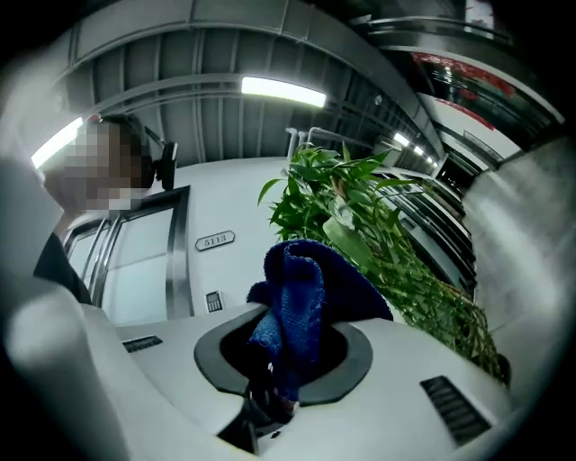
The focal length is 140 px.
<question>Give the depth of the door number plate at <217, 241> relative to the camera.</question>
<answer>~0.81 m</answer>
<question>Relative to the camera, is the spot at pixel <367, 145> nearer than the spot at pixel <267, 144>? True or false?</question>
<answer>False</answer>
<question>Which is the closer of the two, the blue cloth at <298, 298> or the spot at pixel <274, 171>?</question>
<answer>The blue cloth at <298, 298></answer>
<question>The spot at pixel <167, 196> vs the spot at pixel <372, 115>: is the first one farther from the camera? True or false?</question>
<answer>False</answer>
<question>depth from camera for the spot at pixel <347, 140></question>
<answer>~2.18 m</answer>
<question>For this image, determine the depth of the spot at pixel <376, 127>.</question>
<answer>~2.36 m</answer>
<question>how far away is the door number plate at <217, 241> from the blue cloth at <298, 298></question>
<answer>~0.87 m</answer>
